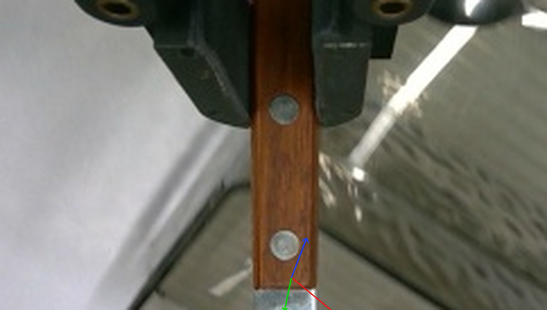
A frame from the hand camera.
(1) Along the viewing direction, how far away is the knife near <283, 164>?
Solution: 8.9 centimetres
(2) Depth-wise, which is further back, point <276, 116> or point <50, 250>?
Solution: point <50, 250>
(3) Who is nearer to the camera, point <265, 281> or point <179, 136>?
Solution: point <265, 281>
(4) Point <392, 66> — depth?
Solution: 22.0 centimetres
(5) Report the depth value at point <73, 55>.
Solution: 25.1 centimetres
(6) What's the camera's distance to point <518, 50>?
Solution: 20.6 centimetres
